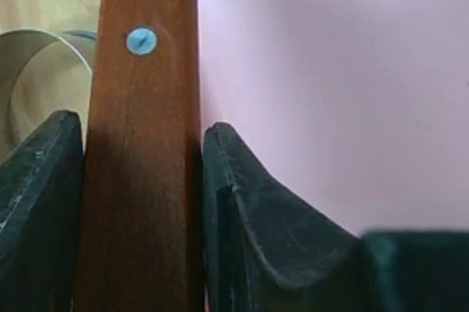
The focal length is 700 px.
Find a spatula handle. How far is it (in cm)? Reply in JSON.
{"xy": [140, 283], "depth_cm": 12.4}
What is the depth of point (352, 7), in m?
0.23
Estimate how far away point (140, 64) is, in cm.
14.8
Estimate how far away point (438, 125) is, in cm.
21.8
